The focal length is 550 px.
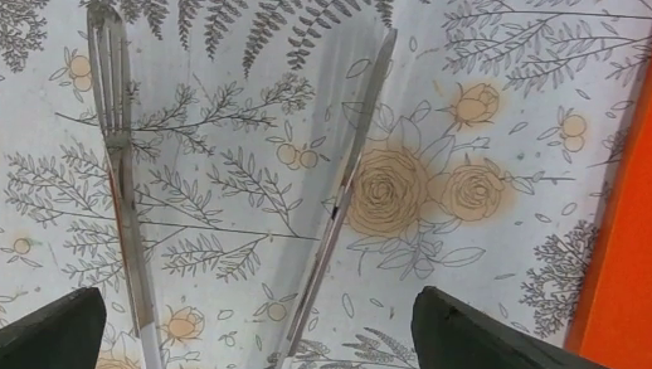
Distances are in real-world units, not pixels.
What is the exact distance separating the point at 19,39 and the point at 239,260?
0.147m

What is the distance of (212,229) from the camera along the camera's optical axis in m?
0.259

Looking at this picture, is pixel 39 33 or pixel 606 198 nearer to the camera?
pixel 39 33

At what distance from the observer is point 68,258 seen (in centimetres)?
25.7

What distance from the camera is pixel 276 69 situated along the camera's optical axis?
25.3 centimetres

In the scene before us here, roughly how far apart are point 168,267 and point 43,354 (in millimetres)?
159

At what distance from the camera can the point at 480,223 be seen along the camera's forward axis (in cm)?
26.5

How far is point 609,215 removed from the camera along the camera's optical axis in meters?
0.262

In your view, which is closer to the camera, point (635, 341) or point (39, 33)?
point (39, 33)

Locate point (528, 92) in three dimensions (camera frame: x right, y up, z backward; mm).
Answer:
(89, 40, -260)

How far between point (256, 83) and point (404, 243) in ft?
0.336

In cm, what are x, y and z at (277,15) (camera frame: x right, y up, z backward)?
(-2.3, 7.5, -25.1)

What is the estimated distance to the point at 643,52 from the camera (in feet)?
0.856

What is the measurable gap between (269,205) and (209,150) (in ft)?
0.127

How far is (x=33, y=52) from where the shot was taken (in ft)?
0.810

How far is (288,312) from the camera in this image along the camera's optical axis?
10.42 inches

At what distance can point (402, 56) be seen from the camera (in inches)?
10.06

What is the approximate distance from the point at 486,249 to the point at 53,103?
0.217 meters

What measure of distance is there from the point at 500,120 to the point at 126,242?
0.606 feet

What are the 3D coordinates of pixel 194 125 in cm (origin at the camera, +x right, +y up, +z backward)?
(-6.2, 2.8, -25.4)
